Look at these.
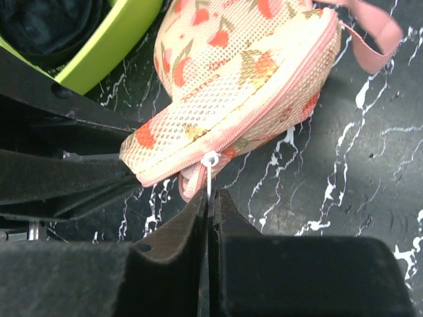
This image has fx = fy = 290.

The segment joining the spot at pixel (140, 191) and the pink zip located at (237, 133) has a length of 11 inches.
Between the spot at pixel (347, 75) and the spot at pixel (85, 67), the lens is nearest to the spot at pixel (347, 75).
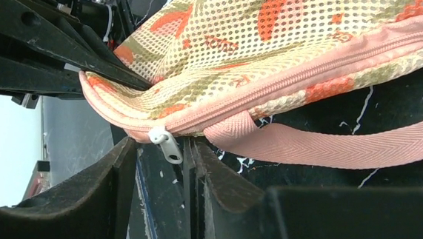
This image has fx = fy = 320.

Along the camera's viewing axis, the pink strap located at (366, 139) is 7 inches out.
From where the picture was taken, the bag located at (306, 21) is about 6 inches away.
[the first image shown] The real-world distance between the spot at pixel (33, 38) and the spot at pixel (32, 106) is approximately 13 inches.
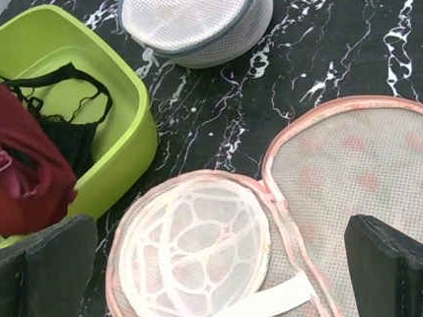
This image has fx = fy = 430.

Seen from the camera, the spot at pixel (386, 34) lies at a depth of 19 inches.
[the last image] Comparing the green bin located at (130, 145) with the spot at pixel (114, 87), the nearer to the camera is the green bin located at (130, 145).
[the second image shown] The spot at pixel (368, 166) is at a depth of 7 inches.
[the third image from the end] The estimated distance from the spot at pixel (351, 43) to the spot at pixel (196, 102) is 9 inches.
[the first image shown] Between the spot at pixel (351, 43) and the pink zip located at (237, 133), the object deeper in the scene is the spot at pixel (351, 43).
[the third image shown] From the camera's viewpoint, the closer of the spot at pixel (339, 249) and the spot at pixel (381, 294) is the spot at pixel (381, 294).
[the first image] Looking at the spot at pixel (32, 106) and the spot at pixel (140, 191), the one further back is the spot at pixel (140, 191).
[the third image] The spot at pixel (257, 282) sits 14 inches from the camera.
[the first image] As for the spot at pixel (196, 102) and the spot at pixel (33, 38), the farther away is the spot at pixel (33, 38).
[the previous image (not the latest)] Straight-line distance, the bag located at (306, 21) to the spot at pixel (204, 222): 4 inches.
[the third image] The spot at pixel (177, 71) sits 22 inches from the camera.
